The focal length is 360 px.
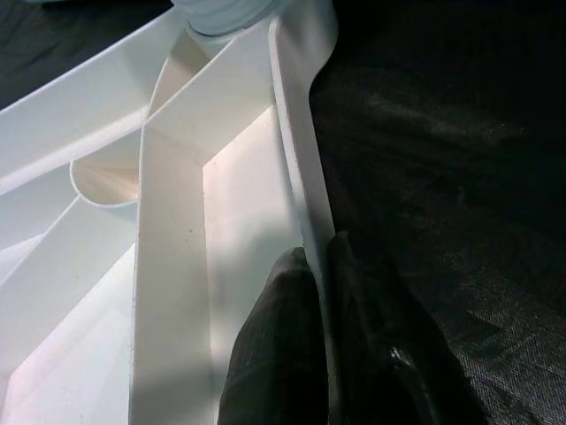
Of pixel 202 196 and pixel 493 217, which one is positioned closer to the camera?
pixel 493 217

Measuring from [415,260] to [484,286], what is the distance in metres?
0.019

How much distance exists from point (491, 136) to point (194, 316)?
0.371 feet

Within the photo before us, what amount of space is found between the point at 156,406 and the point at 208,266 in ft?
0.179

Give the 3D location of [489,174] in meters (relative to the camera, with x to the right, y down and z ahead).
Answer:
(0.060, -0.011, 0.104)

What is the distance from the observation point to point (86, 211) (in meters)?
0.160

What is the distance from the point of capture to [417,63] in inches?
5.06

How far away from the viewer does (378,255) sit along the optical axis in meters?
0.078

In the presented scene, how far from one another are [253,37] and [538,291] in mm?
120

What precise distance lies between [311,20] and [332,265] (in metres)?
0.091

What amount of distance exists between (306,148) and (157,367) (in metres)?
0.077

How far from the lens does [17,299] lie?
0.163m

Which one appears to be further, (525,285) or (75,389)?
(75,389)

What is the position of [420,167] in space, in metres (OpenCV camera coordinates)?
(0.043, -0.015, 0.114)

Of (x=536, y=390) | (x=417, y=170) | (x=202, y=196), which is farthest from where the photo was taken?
(x=202, y=196)

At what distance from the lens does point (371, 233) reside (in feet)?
0.379

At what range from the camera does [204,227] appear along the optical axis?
0.151 metres

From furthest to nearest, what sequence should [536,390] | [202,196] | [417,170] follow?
1. [202,196]
2. [417,170]
3. [536,390]

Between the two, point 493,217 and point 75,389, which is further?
point 75,389

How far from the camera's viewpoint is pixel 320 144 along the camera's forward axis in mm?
144

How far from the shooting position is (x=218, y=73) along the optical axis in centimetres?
14.1

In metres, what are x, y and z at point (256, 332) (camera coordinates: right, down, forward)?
(-0.005, 0.022, 0.067)

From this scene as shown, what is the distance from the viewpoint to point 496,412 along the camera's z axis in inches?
3.30
